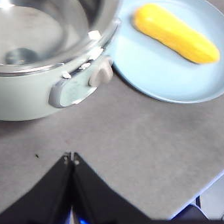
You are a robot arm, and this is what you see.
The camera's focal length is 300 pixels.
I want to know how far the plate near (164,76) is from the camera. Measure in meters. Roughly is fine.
I'd say 0.43 meters.

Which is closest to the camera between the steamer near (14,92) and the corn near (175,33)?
The steamer is closer to the camera.

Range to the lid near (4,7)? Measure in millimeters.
Looks like 412 millimeters.

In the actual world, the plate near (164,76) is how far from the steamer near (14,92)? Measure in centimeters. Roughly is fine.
Around 24 centimeters.

